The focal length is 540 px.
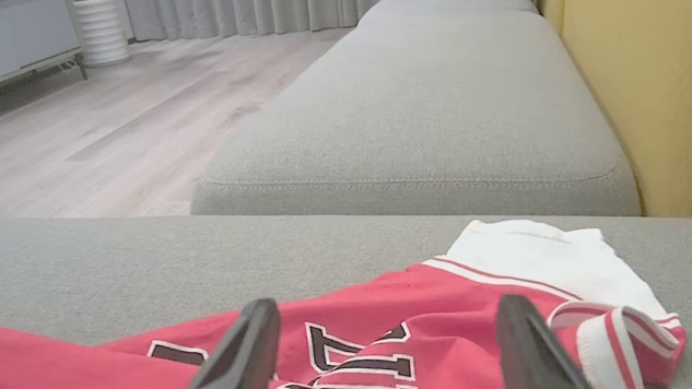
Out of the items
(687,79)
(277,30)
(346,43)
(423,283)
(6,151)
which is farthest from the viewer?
(277,30)

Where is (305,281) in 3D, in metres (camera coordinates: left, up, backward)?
(0.028, -0.061, -0.373)

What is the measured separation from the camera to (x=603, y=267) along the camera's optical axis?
0.323m

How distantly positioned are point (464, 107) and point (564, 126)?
0.136 metres

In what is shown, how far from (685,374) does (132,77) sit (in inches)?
127.16

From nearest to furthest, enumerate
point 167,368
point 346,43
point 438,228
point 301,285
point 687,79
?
point 167,368
point 301,285
point 438,228
point 687,79
point 346,43

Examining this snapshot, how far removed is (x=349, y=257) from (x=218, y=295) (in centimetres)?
9.7

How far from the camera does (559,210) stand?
0.595 meters

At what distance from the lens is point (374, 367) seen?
0.255 metres

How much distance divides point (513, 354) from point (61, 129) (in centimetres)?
251.5

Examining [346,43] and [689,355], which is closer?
[689,355]

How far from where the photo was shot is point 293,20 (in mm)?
3915

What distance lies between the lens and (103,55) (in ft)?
11.155

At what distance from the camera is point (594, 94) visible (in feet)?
2.999

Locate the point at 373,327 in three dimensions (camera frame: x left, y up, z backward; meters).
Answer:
(-0.015, -0.074, -0.293)

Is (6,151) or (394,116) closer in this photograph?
(394,116)

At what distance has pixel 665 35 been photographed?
59.3 centimetres

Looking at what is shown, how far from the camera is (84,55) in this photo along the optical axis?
3317 mm

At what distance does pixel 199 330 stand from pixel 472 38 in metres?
1.028

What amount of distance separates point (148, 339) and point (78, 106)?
2618 millimetres

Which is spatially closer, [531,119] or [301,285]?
[301,285]

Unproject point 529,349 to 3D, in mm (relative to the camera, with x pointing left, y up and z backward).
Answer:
(-31, -26, -87)

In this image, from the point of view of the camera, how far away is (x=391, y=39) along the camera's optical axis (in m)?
1.259
